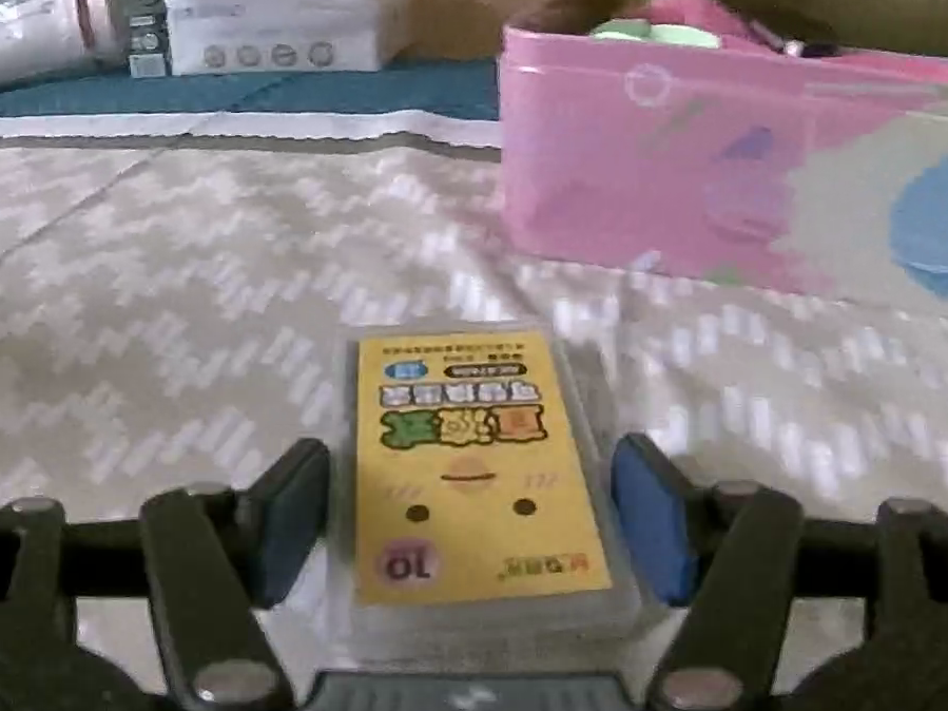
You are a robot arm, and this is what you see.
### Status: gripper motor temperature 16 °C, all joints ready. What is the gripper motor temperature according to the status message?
16 °C

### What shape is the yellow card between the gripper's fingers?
Rectangular

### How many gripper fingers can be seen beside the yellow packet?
Two

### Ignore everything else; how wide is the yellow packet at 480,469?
~3.9cm.

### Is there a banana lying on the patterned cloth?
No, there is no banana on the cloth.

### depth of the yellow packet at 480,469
~13.1cm.

